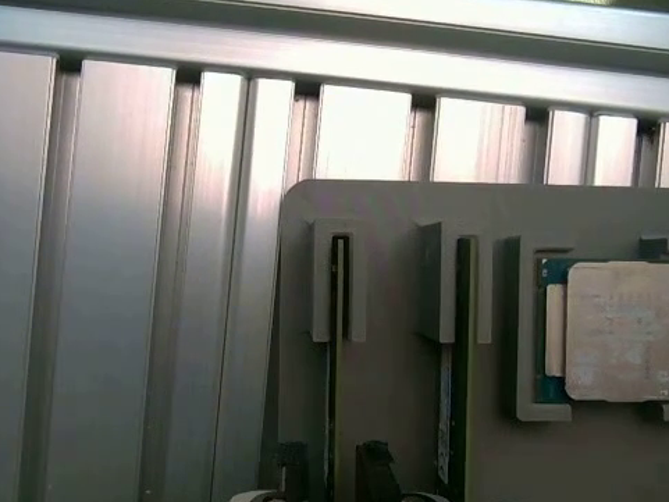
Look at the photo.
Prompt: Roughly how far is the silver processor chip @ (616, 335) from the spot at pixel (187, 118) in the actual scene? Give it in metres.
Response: about 0.155 m

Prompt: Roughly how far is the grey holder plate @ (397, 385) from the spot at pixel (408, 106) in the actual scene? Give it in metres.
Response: about 0.094 m

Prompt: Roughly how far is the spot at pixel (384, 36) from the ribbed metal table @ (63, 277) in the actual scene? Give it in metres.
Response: about 0.136 m

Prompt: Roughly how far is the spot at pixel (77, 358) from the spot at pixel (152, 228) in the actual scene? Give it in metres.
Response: about 0.050 m

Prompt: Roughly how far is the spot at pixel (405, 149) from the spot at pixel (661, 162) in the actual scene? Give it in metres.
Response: about 0.090 m

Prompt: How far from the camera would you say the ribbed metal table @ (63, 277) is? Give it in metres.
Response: about 0.176 m

